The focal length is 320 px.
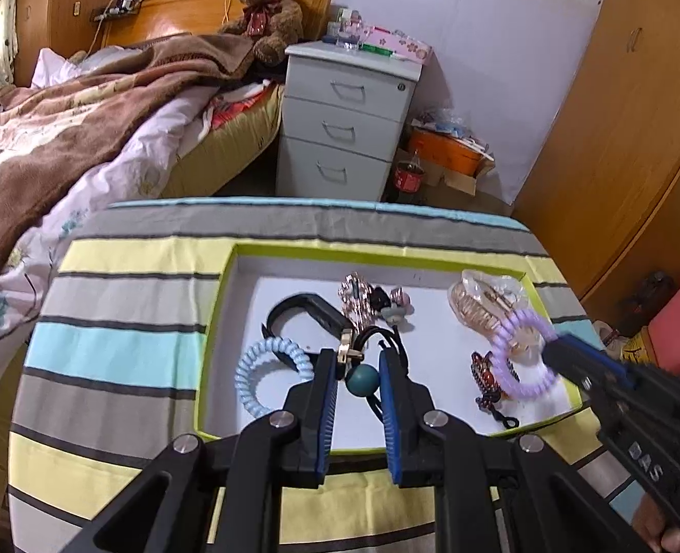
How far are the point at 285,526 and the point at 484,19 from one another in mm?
1510

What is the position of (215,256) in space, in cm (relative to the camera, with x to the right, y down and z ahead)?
(-11.2, -1.7, 26.8)

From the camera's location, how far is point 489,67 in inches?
38.94

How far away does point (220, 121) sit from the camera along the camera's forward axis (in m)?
0.729

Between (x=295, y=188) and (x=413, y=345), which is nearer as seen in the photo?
(x=413, y=345)

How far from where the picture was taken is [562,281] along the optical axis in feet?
1.112

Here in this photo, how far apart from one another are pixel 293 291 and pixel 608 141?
3.201 feet

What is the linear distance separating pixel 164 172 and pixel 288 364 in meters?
0.510

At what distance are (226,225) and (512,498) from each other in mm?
306

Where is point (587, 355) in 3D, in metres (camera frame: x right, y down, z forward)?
(0.133, 0.043, 0.129)

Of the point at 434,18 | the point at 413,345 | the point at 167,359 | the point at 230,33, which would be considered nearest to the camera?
the point at 167,359

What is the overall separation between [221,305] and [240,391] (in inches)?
2.44

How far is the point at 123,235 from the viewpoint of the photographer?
0.266 metres

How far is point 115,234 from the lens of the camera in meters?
0.265

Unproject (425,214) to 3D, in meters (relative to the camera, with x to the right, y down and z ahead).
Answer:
(0.104, -0.076, 0.370)

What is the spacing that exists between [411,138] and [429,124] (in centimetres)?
12.7

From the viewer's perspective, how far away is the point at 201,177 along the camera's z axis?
2.299ft

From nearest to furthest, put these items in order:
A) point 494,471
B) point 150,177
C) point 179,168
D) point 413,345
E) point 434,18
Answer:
point 494,471, point 413,345, point 150,177, point 179,168, point 434,18

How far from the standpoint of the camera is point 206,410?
0.533 feet

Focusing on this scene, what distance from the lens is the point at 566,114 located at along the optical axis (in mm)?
897

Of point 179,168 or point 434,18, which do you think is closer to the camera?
point 179,168

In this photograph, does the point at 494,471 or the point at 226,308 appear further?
the point at 226,308

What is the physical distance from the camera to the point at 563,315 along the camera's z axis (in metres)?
0.298
